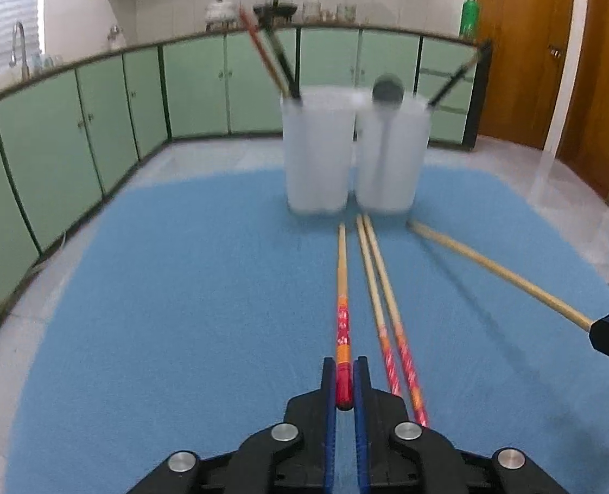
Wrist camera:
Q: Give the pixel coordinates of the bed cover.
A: Can't see any bed cover.
